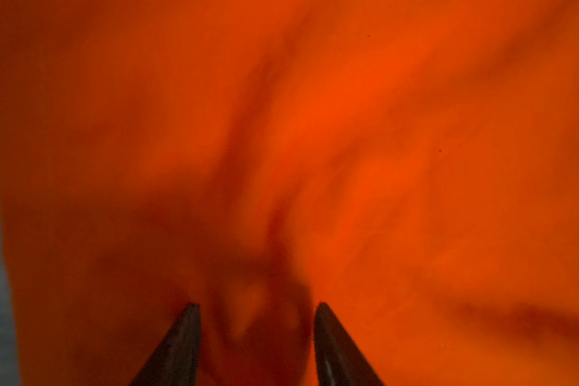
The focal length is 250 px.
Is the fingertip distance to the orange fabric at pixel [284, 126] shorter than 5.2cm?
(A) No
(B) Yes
(A)
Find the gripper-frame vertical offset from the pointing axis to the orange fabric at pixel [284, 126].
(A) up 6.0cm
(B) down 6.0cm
(A)
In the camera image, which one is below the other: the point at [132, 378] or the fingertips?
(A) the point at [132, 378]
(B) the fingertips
(A)
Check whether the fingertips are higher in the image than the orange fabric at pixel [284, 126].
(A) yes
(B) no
(B)
